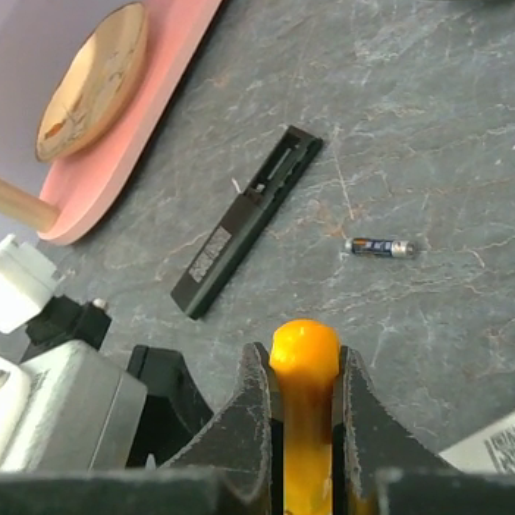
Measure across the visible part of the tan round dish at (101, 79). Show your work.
True span ~ 18.0 cm
Opposite edges: (56, 158), (143, 8)
Span in pixels = sqrt((143 - 56)**2 + (158 - 8)**2) = 173 px
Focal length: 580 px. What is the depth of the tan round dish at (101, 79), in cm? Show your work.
Depth = focal length * true span / span in pixels = 580 * 18.0 / 173 = 60.3 cm
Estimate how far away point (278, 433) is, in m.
0.105
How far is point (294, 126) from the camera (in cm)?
40.1
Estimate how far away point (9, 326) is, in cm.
14.6
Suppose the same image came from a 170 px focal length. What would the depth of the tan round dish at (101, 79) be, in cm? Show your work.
Depth = focal length * true span / span in pixels = 170 * 18.0 / 173 = 17.7 cm
